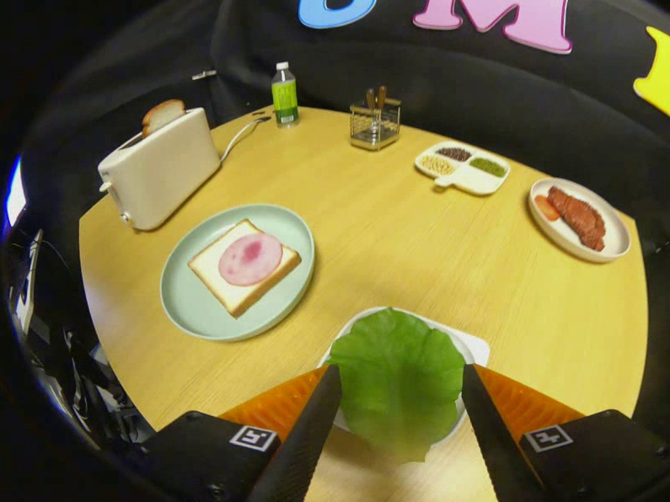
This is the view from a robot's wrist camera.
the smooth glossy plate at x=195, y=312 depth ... 29cm
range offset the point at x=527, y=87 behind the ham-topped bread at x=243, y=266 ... 5cm
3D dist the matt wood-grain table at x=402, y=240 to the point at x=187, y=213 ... 37cm
